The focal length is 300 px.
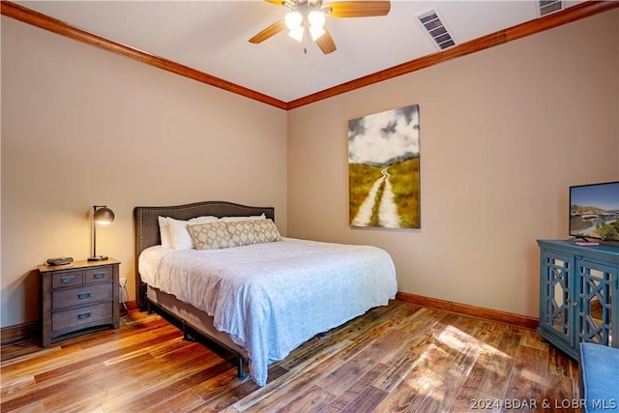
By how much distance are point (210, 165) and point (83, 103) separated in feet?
4.94

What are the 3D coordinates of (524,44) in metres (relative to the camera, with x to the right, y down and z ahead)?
(2.11, -1.58, 2.91)

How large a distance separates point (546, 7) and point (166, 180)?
4229 mm

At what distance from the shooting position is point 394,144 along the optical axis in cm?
378

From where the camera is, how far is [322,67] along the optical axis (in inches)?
147

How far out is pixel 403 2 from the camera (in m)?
2.53

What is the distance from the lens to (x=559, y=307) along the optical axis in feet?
7.90

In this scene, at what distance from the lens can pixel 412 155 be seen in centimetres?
363

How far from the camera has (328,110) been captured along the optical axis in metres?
4.52

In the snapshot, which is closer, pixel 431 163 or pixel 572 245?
pixel 572 245

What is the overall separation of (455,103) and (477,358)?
258 centimetres

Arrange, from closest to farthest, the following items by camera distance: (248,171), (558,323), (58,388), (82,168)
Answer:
(58,388), (558,323), (82,168), (248,171)

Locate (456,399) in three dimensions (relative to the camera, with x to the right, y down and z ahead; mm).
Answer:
(903, 1193, 1833)

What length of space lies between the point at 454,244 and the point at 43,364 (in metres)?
3.91

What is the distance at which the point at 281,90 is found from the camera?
4.52 meters

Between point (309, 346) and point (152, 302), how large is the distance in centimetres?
188

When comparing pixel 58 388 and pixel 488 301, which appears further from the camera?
pixel 488 301

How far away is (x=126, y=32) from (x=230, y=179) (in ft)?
6.71

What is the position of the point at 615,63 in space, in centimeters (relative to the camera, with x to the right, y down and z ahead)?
(256, -120, 249)

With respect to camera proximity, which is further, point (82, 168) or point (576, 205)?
point (82, 168)

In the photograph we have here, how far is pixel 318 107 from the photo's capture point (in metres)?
4.65

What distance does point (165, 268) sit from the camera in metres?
2.81

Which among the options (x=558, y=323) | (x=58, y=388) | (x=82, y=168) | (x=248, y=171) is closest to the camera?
(x=58, y=388)
